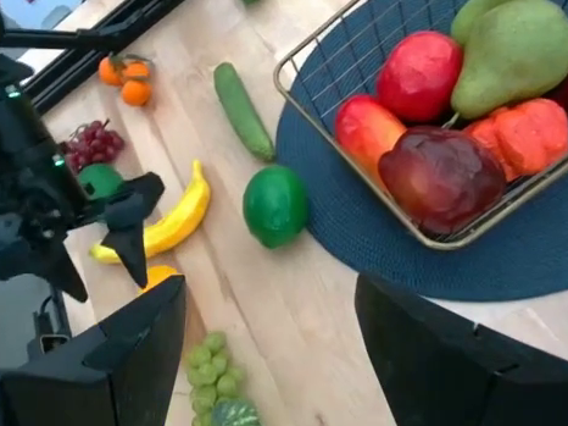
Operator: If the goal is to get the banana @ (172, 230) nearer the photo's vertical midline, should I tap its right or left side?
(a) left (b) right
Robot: (a)
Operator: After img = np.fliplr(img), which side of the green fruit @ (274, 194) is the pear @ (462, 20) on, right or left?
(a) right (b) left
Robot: (b)
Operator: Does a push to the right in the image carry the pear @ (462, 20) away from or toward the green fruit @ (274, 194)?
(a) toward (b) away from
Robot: (b)
